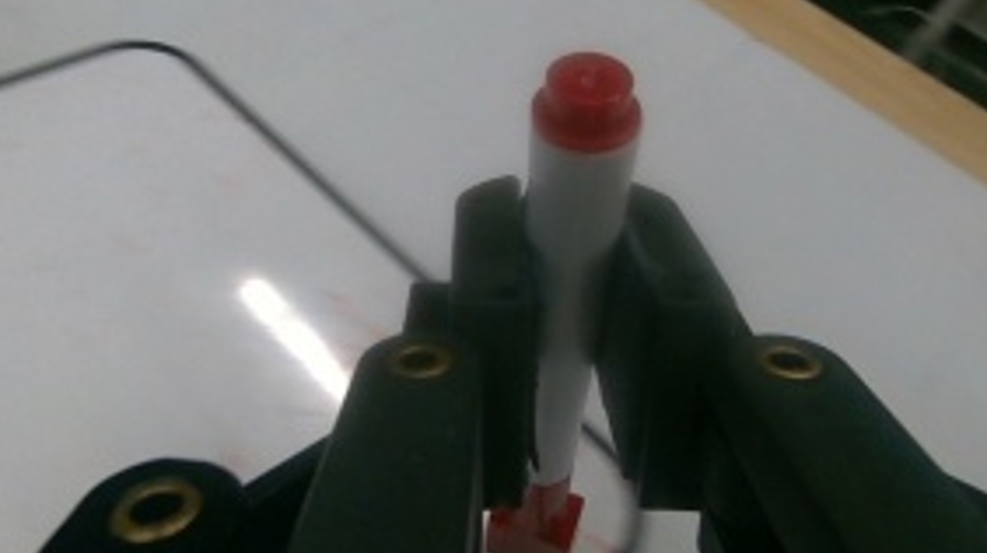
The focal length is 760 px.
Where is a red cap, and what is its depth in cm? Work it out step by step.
Location: (586, 110)
Edge pixels: (533, 103), (638, 103)
Size in pixels = 638 - 533 = 105 px
True size ~ 1.1 cm
Distance from the camera = focal length * true size / size in pixels = 760 * 1.1 / 105 = 8.0 cm
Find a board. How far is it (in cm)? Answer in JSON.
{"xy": [19, 260], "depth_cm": 17.7}
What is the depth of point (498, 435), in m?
0.080
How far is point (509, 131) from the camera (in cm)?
25.2
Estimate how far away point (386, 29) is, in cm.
27.3
